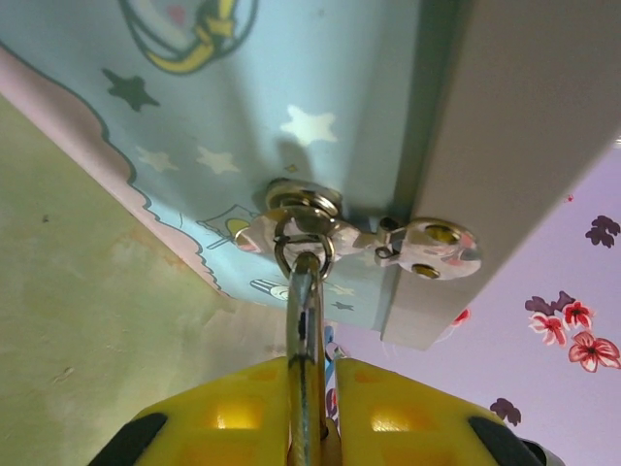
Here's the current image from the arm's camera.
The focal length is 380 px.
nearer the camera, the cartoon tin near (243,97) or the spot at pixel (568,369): the cartoon tin near (243,97)
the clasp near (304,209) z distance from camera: 6.3 centimeters
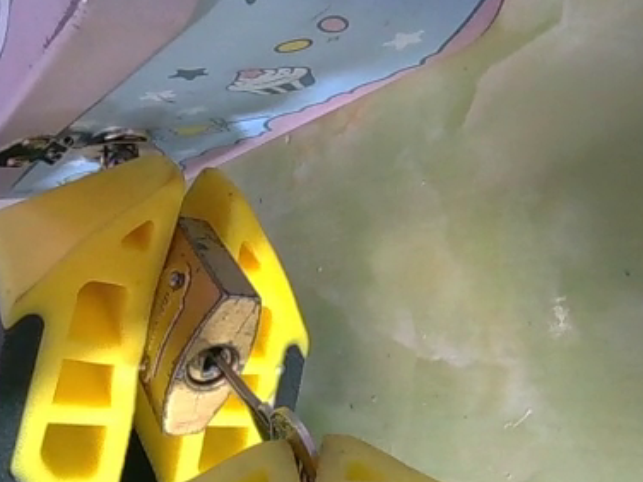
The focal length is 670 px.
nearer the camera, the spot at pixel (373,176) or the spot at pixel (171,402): the spot at pixel (171,402)
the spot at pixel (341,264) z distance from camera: 16.3 centimeters
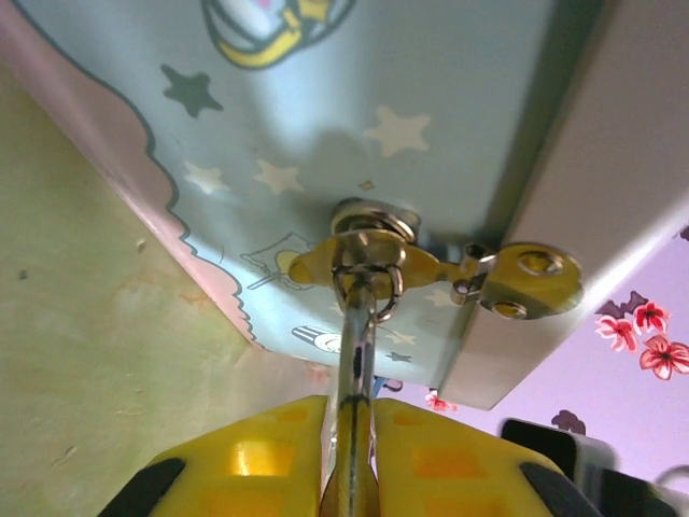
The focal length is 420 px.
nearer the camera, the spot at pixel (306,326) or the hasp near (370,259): the hasp near (370,259)
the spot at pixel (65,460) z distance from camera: 6.7 centimeters
